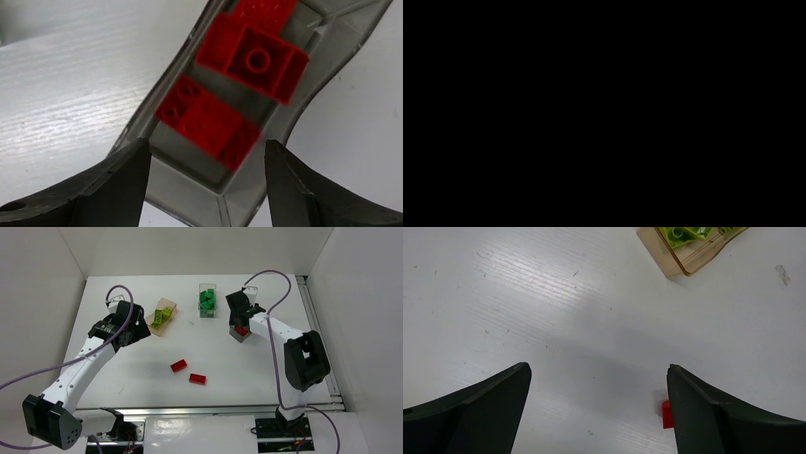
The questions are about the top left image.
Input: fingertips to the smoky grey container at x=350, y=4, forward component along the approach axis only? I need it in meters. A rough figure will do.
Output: Along the gripper's pointing direction, the smoky grey container at x=350, y=4 lies ahead of the fingertips by 0.10 meters.
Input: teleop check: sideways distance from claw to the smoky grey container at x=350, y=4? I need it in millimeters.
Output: Relative to the jaws, the side-to-side position of the smoky grey container at x=350, y=4 is 85 millimeters right.
